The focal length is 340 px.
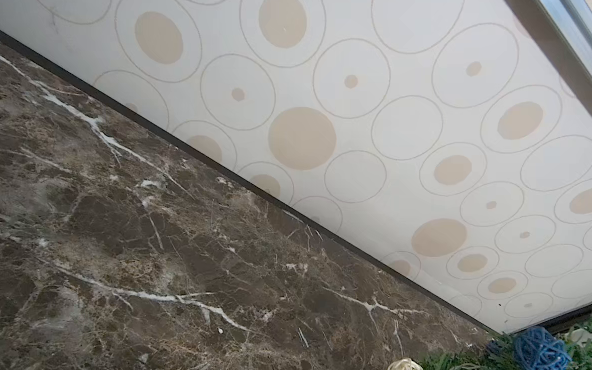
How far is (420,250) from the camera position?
0.67m

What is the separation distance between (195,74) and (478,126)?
40.9 cm

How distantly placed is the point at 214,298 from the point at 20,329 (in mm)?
172

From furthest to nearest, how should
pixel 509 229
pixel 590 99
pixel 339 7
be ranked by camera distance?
pixel 509 229
pixel 590 99
pixel 339 7

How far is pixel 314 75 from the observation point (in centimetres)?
47.0

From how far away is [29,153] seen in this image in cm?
36.9

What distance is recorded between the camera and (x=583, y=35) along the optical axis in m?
0.38

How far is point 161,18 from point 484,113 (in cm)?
44.3

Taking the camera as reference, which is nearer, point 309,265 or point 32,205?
point 32,205

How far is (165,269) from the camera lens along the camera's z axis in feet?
1.24

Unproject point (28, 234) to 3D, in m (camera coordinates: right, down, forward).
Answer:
(-0.246, 0.045, 0.323)

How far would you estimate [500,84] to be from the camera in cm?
45.1

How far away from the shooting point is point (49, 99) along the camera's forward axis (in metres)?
0.42

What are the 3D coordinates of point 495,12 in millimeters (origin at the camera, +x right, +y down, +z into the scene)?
(233, -185, 401)

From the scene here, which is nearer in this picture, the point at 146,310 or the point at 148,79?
the point at 146,310

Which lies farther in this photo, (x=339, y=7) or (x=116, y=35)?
(x=116, y=35)

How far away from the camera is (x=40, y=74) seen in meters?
0.44

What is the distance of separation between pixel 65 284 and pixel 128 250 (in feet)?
0.22

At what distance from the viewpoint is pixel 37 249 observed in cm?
31.9

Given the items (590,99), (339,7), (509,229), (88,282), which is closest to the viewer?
(88,282)

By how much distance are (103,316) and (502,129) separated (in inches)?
21.63

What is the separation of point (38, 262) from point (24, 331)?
0.194ft

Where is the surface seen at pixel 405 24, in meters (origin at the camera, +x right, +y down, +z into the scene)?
(0.134, -0.178, 0.420)
